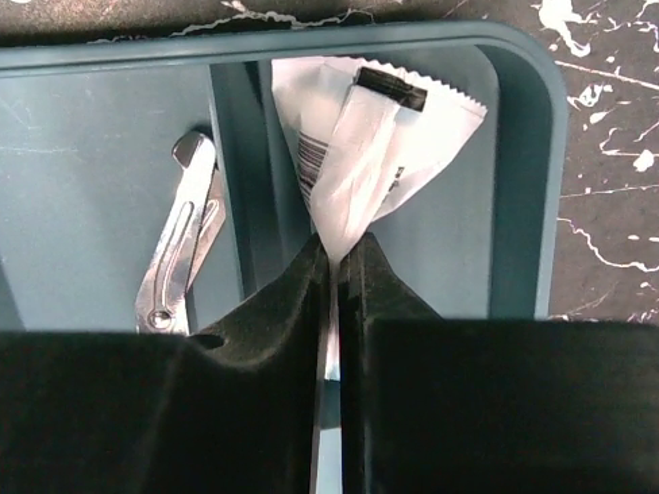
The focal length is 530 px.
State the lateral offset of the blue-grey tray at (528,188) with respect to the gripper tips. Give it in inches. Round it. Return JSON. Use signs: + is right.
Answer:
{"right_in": 2}
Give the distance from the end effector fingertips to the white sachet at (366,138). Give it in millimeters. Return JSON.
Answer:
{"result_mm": 36}
